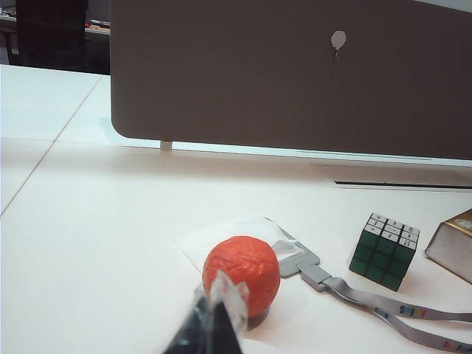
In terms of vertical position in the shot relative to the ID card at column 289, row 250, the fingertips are further down.
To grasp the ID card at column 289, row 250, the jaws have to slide right.
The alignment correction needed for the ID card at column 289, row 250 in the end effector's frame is 6.5 cm to the right and 20.1 cm down.
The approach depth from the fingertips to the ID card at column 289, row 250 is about 25.6 cm.
